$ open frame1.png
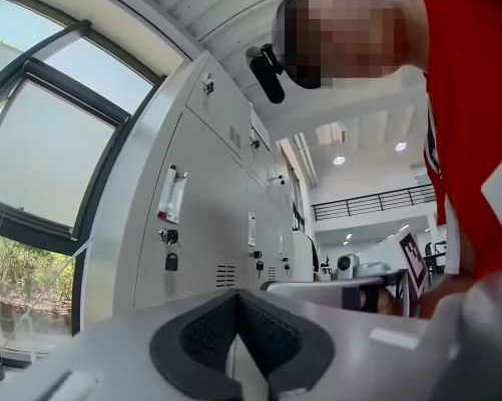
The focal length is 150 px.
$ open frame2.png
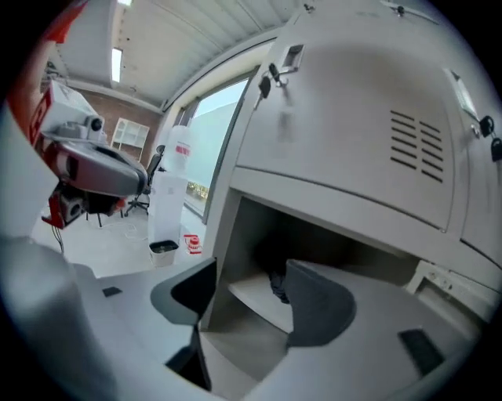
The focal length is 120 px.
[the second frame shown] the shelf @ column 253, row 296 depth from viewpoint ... 21.3 cm.
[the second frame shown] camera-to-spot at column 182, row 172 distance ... 107.0 cm.
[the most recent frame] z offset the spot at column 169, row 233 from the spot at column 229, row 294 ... 82.4 cm.
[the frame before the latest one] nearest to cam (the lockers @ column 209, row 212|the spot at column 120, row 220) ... The spot at column 120, row 220.
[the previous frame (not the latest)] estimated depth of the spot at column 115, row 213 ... 22.2 cm.
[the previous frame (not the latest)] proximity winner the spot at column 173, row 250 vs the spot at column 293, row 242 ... The spot at column 173, row 250.
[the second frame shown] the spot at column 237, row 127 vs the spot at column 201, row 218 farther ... The spot at column 201, row 218.
